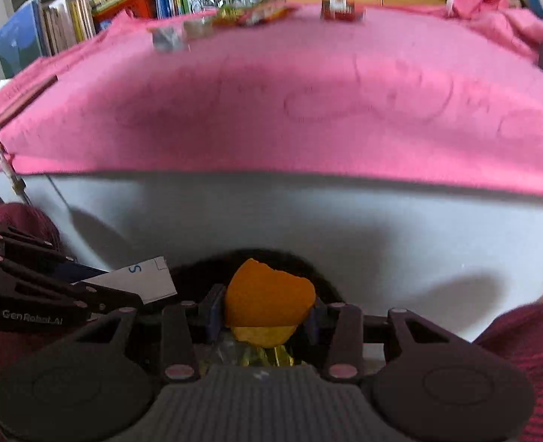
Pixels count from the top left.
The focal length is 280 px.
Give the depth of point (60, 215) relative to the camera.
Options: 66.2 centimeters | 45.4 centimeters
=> 45.4 centimeters
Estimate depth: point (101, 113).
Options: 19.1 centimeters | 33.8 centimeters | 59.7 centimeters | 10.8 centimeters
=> 19.1 centimeters
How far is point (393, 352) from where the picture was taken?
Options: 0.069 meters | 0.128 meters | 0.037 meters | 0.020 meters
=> 0.069 meters
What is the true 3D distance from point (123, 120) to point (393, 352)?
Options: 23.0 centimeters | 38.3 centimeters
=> 23.0 centimeters
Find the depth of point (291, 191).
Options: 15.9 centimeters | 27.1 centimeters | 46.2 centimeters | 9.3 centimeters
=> 27.1 centimeters
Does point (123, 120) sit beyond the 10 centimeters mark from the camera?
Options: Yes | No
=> Yes
